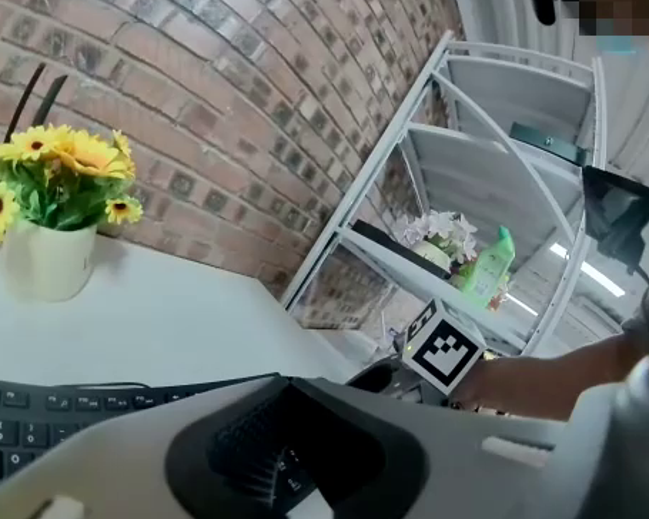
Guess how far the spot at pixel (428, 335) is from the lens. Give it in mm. 205 millimetres
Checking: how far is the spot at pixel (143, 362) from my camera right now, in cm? 15.2 centimetres
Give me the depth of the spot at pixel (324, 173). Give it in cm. 59.0 centimetres
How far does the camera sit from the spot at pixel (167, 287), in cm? 28.5 centimetres
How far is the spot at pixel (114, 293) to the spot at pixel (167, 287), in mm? 93 millimetres
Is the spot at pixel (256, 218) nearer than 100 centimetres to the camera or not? yes
